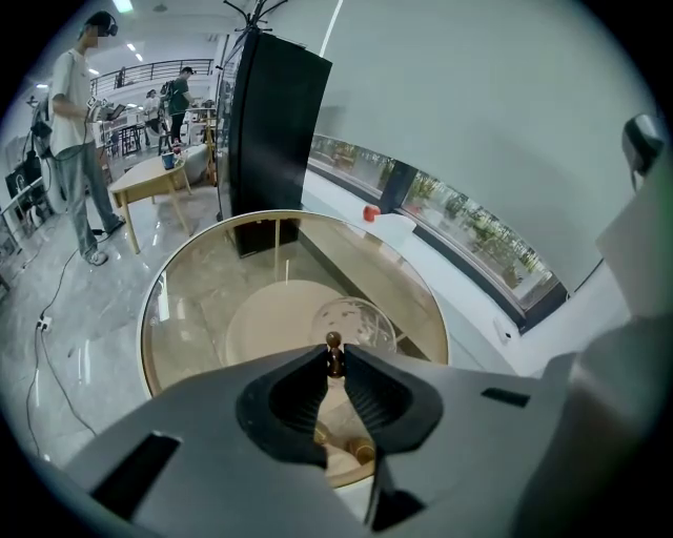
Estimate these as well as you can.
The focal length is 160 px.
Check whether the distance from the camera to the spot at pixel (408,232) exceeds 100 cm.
no
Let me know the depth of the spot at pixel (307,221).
51.4 cm
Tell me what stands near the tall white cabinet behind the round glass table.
The tall cabinet behind the round glass table is black, not white, and a wooden table with people beyond it is off to its left.
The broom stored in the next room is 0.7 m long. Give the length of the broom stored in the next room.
The broom is 0.7 m long.
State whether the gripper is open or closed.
Nearly closed, holding a small brown object.
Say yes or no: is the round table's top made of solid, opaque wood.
No, it's see-through.
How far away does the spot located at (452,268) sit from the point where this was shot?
63.5 cm
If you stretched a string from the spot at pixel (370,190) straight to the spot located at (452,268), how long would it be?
66.7 cm
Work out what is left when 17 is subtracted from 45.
Subtracting 17 from 45 leaves 28.
